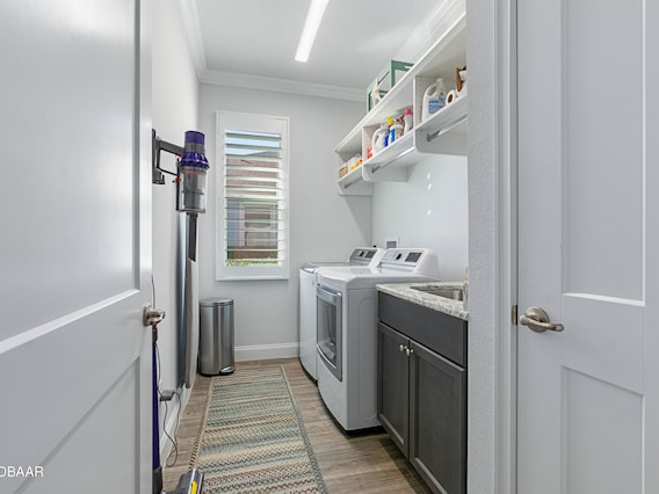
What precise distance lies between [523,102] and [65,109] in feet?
3.67

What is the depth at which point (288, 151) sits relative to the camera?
10.6 feet

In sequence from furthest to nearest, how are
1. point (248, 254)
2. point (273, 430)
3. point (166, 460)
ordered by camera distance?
point (248, 254) > point (273, 430) > point (166, 460)

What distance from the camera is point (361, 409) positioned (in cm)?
190

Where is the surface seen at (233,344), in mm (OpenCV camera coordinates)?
(-905, 922, 2940)

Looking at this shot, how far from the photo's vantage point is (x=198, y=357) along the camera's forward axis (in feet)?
9.14

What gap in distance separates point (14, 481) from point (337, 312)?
1685 millimetres

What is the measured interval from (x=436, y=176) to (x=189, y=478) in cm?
233

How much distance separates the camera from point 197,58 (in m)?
2.70

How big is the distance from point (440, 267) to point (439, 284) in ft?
1.62

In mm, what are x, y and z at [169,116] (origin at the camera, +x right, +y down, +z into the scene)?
(-940, -767, 1829)

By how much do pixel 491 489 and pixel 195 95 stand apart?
329 centimetres

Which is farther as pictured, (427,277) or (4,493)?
(427,277)

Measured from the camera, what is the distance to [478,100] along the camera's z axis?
1086 millimetres

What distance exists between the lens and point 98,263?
2.10ft

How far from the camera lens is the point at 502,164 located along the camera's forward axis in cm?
99

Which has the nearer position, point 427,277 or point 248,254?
point 427,277

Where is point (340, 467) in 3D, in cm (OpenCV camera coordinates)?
(5, 114, 163)

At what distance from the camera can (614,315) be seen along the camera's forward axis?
0.72 meters

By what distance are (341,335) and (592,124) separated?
1.54m

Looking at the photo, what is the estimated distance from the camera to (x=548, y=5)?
33.8 inches

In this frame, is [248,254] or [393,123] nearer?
[393,123]

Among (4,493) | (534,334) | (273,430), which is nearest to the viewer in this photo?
(4,493)
